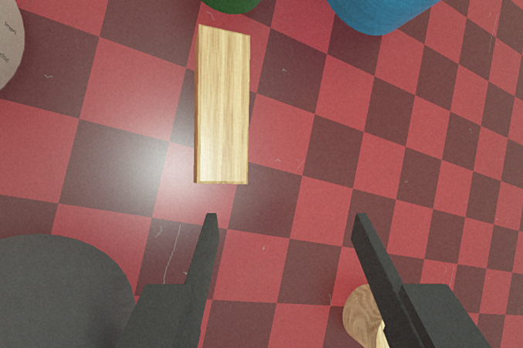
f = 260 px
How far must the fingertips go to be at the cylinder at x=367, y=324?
89 mm
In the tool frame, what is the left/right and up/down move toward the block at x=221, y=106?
left by 32 mm and up by 54 mm
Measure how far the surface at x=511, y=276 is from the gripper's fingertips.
268 mm
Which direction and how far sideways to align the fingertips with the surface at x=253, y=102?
left by 17 mm
